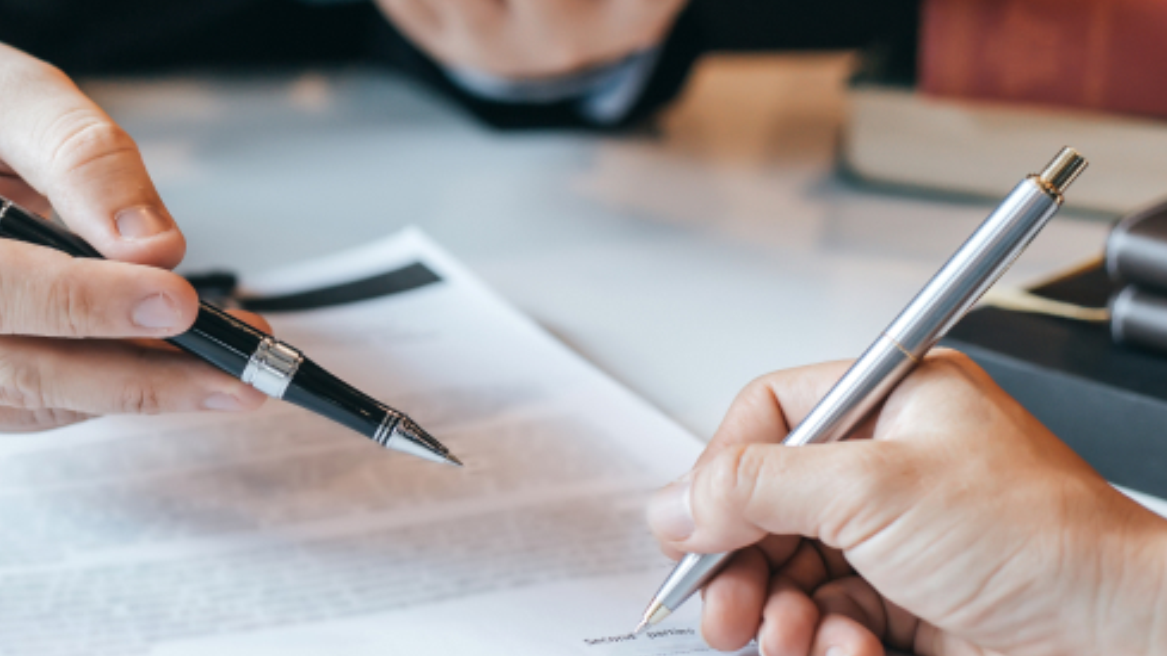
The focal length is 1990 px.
(1) Which one's further back, the book @ <1032, 137> or the pen @ <36, 230>?
(A) the book
(B) the pen
Solution: (A) the book
(2) Give me the depth of the silver pen @ <905, 339>.
(A) 16.9 cm
(B) 35.6 cm
Solution: (B) 35.6 cm
(3) How far is point <328, 60> beyond point <943, 141> as seen from the camera?
(A) 6.7 cm
(B) 18.5 cm
(C) 11.2 cm
(D) 4.1 cm
Solution: (B) 18.5 cm
(4) Estimate the real-world distance between point <378, 480> and the book @ <1032, 137>.
(A) 29.5 cm
(B) 49.1 cm
Solution: (A) 29.5 cm
